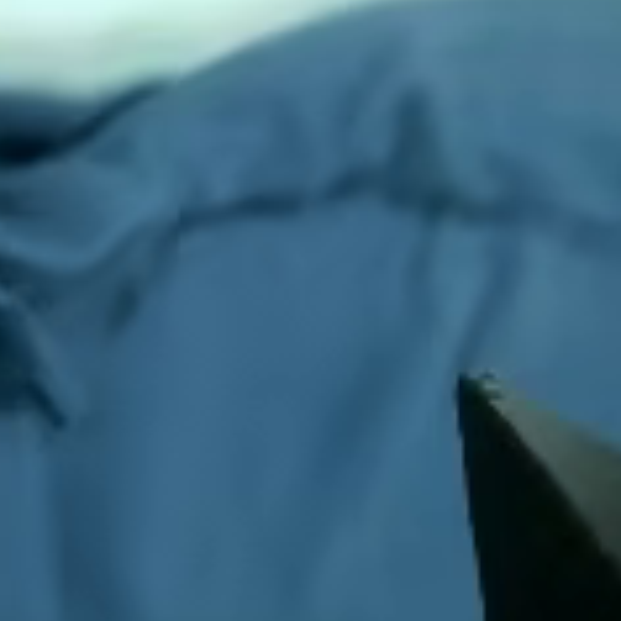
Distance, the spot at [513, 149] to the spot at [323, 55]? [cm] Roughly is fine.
8 centimetres
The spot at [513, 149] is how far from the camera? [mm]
453 millimetres
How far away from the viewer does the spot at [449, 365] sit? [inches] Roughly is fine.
17 inches
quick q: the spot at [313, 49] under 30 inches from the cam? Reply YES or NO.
YES
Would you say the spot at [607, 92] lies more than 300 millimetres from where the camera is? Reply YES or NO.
YES
